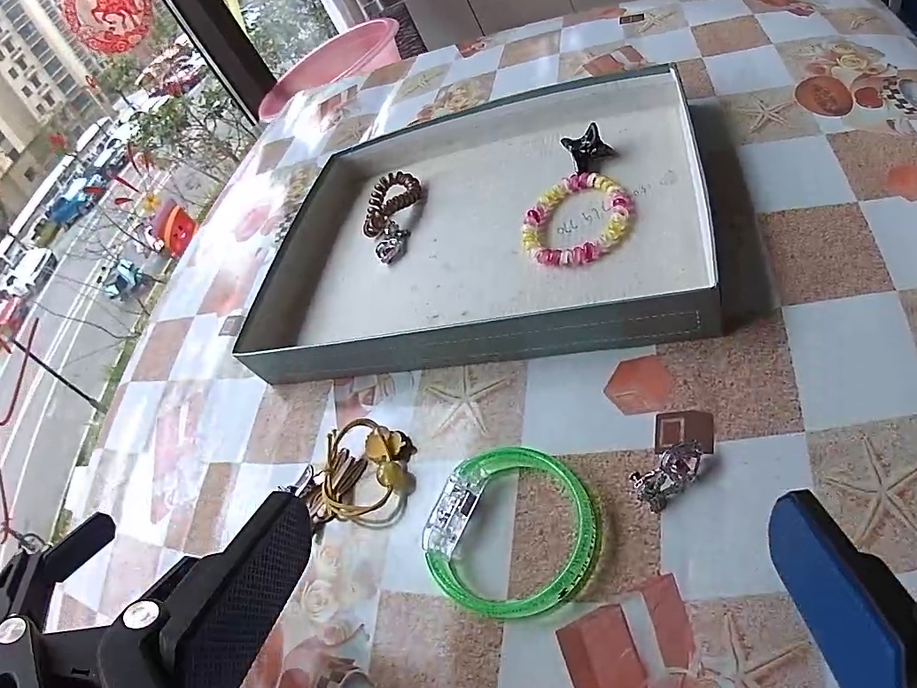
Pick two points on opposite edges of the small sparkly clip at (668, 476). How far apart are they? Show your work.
Actual span ≈ 3.3 cm
Endpoints: (637, 499), (704, 451)
Apparent span = √((704 - 637)² + (499 - 451)²) = 82 px
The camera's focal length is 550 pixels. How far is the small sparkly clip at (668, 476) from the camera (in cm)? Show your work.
Depth = focal length × actual span / apparent span = 550 × 3.3 / 82 = 22.1 cm
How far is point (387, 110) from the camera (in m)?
0.524
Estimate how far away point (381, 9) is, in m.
1.301
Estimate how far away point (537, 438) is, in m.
0.251
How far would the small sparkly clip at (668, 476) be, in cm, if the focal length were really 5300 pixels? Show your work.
Depth = focal length × actual span / apparent span = 5300 × 3.3 / 82 = 213.3 cm
